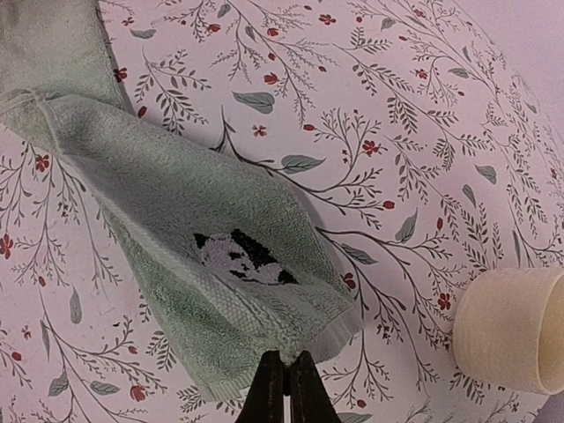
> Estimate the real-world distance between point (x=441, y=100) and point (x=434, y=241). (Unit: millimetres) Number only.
142
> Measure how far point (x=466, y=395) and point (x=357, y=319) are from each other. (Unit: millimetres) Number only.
140
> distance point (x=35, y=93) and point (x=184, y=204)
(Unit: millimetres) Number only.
187
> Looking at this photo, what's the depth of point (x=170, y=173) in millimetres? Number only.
194
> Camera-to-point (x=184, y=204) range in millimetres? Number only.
193
